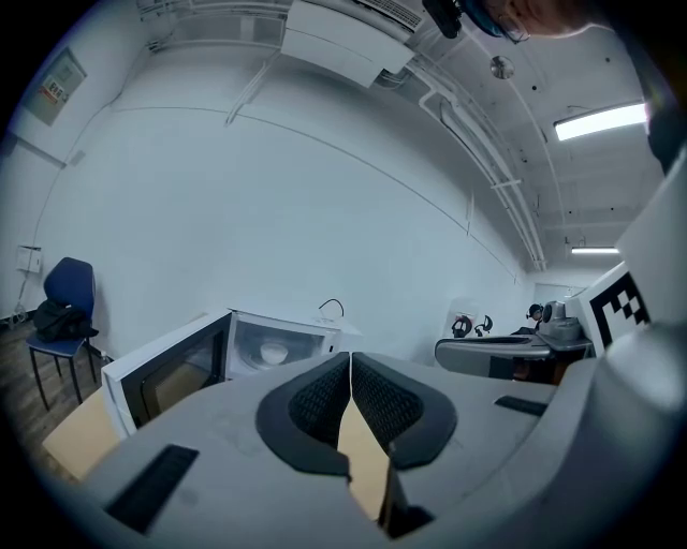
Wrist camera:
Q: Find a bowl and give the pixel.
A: (274, 351)
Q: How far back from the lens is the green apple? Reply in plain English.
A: I don't see a green apple.
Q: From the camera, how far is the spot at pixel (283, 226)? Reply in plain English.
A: 92 centimetres from the camera.
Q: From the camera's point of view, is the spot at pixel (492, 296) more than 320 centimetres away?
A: No
